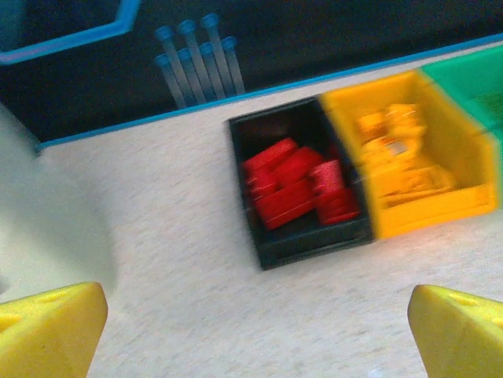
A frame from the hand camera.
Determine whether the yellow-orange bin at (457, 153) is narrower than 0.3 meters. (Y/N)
Y

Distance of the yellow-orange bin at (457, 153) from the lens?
~326 millimeters

